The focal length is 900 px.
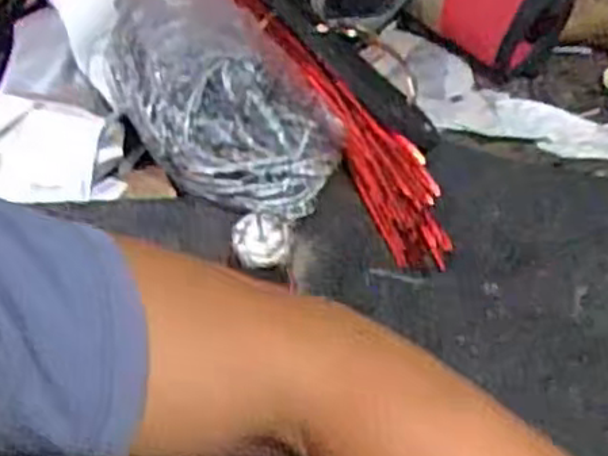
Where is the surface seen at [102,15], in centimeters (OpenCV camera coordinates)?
(-22.9, -24.2, 100.7)

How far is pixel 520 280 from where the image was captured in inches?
37.99

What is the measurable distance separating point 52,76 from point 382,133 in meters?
0.360

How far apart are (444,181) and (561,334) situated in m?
0.214

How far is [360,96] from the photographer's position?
1013 millimetres

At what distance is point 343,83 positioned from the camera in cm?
100.6

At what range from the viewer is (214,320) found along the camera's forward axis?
0.997 feet

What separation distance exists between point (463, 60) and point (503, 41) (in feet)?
0.180

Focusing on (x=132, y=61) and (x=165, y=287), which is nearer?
(x=165, y=287)

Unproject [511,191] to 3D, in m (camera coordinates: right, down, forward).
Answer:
(0.238, -0.042, 1.034)

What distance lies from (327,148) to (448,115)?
17.4cm

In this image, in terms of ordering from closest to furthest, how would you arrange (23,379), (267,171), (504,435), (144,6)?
(23,379)
(504,435)
(267,171)
(144,6)

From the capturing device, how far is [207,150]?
910 mm

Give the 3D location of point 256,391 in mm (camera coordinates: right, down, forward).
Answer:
(-16, 54, 296)

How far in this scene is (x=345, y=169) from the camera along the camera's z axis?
96.4 centimetres

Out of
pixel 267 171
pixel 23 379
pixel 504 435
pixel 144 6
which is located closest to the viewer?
pixel 23 379

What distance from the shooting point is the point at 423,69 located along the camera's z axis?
1138mm

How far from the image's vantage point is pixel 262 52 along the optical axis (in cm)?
98.1

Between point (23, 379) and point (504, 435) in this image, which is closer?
point (23, 379)

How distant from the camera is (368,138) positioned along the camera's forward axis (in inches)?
37.38

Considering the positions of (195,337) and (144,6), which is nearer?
(195,337)

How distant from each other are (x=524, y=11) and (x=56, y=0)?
0.569 m

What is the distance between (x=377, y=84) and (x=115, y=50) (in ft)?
0.981
